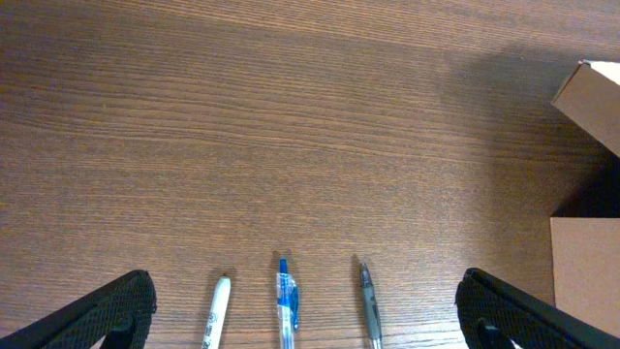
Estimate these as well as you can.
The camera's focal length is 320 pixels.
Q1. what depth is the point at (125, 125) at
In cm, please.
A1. 24.3 centimeters

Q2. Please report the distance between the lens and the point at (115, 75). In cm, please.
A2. 24.7 centimeters

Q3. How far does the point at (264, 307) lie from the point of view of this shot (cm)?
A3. 24.0 centimeters

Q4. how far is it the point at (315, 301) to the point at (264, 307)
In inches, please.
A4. 1.5 inches

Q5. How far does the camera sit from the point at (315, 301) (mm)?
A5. 246 millimeters

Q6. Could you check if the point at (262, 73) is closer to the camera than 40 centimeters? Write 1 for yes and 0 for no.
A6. 1

